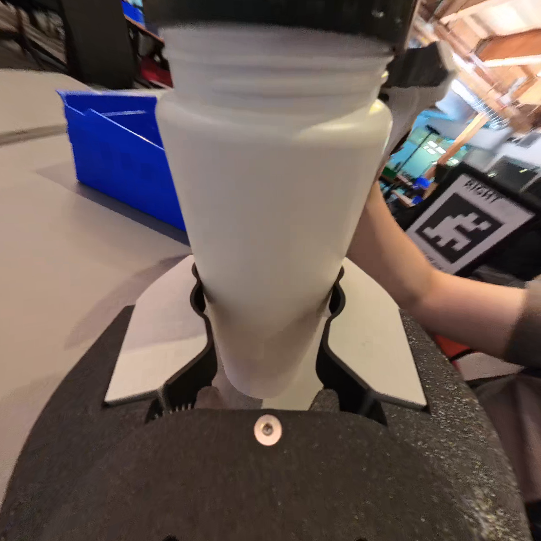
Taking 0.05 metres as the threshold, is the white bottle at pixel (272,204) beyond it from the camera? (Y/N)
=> Y
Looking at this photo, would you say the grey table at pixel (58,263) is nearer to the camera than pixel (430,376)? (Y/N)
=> N
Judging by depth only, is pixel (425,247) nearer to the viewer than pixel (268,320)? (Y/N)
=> N
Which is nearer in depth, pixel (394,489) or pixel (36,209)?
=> pixel (394,489)
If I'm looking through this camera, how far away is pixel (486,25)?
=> 3.826 metres
